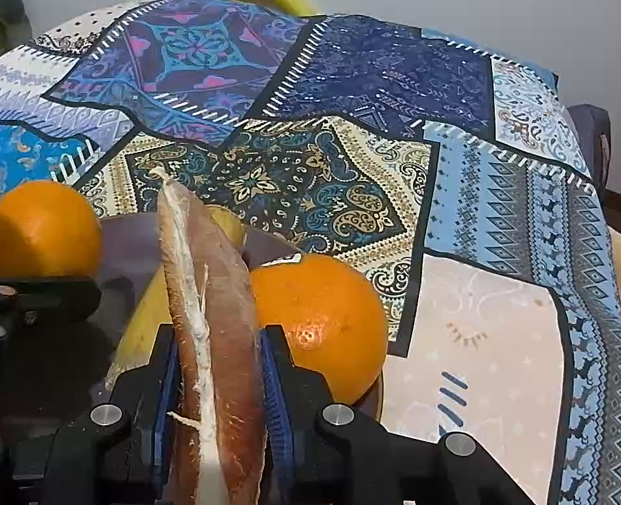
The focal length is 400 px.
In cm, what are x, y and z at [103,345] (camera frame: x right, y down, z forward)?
(-9.0, 4.3, 16.0)

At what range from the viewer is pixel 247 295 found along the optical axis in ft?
0.384

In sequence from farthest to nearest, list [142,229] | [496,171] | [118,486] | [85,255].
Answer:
1. [496,171]
2. [142,229]
3. [85,255]
4. [118,486]

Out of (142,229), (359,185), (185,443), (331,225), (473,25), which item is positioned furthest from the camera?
(473,25)

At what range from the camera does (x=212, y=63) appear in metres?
0.368

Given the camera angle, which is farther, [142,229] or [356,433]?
[142,229]

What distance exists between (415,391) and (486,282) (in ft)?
0.289

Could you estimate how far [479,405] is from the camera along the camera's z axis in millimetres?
167

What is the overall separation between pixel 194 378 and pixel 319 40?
1.366 ft

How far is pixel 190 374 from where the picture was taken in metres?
0.091

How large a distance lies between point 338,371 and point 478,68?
369 millimetres

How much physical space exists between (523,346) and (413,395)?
7.1cm

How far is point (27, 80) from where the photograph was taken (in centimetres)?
31.4

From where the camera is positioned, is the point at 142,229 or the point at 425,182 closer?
the point at 142,229

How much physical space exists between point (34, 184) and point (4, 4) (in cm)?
143.3

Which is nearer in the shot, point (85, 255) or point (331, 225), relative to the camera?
point (85, 255)

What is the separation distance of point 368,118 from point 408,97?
0.056 metres

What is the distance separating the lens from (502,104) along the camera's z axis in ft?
1.121

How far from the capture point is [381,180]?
272 millimetres

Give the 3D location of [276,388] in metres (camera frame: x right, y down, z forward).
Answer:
(-0.007, 0.031, 0.088)

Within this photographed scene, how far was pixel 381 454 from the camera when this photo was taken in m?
0.068

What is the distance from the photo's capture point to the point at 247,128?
0.321m

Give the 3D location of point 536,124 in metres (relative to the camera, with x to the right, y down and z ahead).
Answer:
(0.222, -0.114, 0.329)
